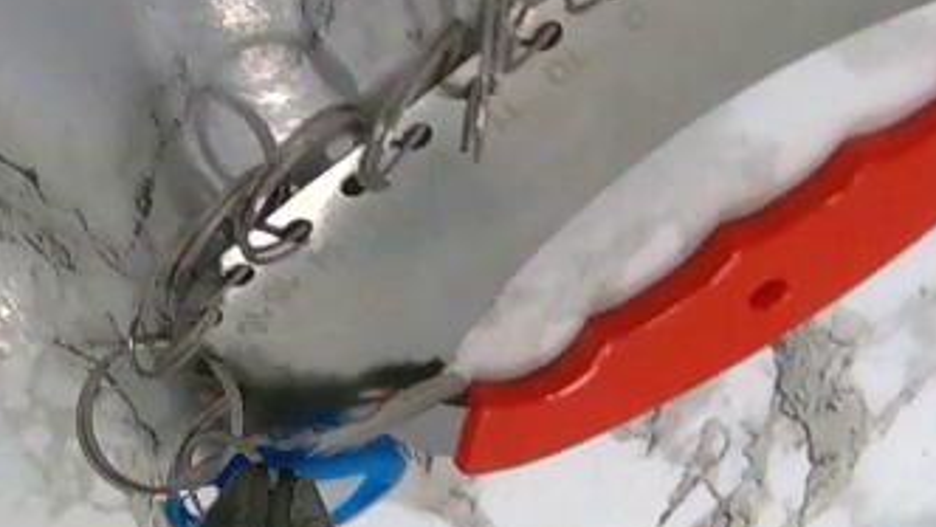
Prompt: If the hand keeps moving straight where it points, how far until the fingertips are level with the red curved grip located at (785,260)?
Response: Approx. 43 mm

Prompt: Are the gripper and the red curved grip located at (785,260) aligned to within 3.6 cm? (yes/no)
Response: No

